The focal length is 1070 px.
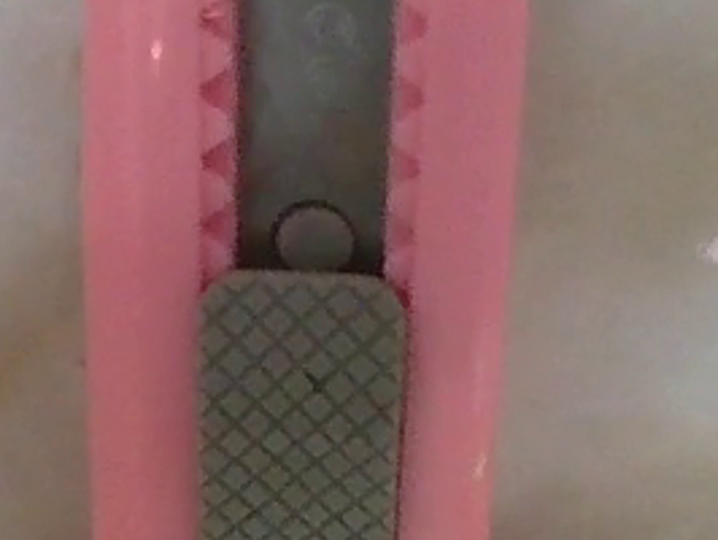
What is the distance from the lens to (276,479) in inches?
2.89

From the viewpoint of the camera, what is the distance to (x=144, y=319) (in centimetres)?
7.1

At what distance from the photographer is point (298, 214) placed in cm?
7.6

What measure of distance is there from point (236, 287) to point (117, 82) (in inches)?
0.61

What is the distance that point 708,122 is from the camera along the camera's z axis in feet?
0.251

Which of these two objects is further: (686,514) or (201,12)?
(686,514)

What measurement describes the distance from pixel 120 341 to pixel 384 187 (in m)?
0.022

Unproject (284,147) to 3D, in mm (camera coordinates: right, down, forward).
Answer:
(-5, -9, 76)

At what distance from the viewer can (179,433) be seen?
0.073m

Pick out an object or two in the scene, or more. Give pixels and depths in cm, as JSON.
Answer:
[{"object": "pink utility knife", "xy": [306, 136], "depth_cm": 7.6}]

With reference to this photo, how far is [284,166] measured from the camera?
77mm

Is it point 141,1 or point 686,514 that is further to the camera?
point 686,514

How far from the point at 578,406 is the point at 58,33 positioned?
48mm

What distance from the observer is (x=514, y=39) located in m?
0.066

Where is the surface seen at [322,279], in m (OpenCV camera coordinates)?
(-0.002, 0.001, 0.070)

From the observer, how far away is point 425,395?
7.3 cm
